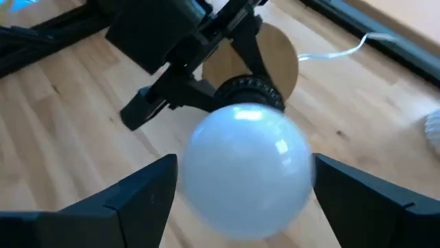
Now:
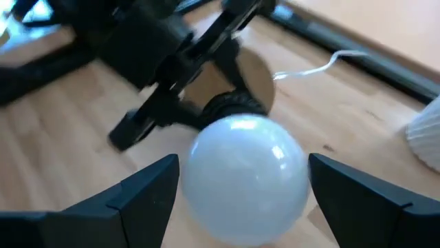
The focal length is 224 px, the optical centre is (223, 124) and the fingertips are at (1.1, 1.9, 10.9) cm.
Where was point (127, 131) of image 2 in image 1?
[138, 109]
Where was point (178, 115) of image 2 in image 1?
[190, 95]
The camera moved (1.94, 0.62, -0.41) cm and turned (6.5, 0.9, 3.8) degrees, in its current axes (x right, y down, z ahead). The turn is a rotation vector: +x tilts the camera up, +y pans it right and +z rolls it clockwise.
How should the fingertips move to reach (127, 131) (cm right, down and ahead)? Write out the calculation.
In image 1: (138, 109)
Lens distortion: small
Without the rotation = (138, 109) rotated by (-6.5, -0.9, -3.8) degrees = (134, 140)
Disparity in y = 140 - 131 = 9 px, too small to triangulate
Depth by eye ≈ 18.9 cm
Right of the camera = (x - centre x) * depth / focal length = (127 - 223) * 18.9 / 224 = -8.1 cm
Down from the camera = (y - centre y) * depth / focal length = (131 - 124) * 18.9 / 224 = 0.6 cm
From the fingertips = (right, down, depth) - fingertips = (-8.1, 0.6, 18.9) - (1.1, 1.9, 10.9) = (-9.2, -1.3, 8.0) cm
Would closing now pinch that exact spot? no
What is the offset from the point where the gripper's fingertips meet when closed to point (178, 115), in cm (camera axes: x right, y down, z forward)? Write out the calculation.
In image 1: (190, 95)
Lens distortion: small
Without the rotation = (190, 95) rotated by (-6.5, -0.9, -3.8) degrees = (186, 123)
Disparity in x = 186 - 178 = 8 px, too small to triangulate
Depth by eye ≈ 19.2 cm
Right of the camera = (x - centre x) * depth / focal length = (178 - 223) * 19.2 / 224 = -3.9 cm
Down from the camera = (y - centre y) * depth / focal length = (115 - 124) * 19.2 / 224 = -0.8 cm
From the fingertips = (right, down, depth) - fingertips = (-3.9, -0.8, 19.2) - (1.1, 1.9, 10.9) = (-5.0, -2.7, 8.3) cm
Would closing now pinch that exact spot? no
